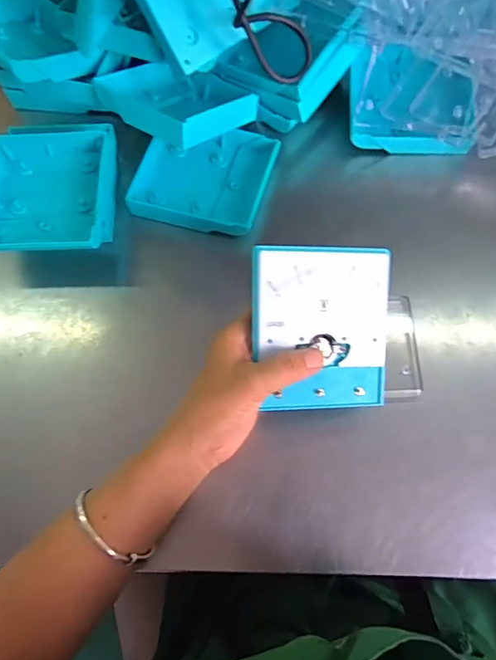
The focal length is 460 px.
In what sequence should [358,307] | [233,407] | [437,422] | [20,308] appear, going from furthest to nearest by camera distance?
[20,308] > [437,422] > [358,307] > [233,407]

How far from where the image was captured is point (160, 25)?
1.239 ft

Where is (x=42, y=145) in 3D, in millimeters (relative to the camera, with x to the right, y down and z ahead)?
(-187, -167, 432)

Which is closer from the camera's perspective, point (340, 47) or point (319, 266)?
point (319, 266)

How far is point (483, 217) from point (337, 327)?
0.709 ft

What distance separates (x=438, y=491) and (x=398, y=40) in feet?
1.195

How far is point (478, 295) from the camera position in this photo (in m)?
0.403

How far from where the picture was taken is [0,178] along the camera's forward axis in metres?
0.422

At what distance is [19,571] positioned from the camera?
27.8 centimetres

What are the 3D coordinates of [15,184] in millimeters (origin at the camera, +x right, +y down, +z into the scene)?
(-208, -129, 422)

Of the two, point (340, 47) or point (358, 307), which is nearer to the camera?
point (358, 307)

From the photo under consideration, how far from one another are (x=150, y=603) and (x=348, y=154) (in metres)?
0.516

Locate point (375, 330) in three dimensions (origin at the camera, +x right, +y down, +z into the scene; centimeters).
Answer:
(9.1, 0.1, 33.2)

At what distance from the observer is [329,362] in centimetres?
33.0

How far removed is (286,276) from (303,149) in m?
0.228

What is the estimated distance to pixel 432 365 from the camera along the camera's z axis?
1.225ft

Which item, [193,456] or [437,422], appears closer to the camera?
[193,456]

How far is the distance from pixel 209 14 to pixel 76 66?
0.132m

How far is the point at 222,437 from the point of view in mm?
304

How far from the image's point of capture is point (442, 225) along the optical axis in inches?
17.33

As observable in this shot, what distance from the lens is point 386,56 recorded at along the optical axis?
1.556ft

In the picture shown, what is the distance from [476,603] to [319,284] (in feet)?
1.370

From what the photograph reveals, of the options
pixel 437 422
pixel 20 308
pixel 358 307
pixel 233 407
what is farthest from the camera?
pixel 20 308
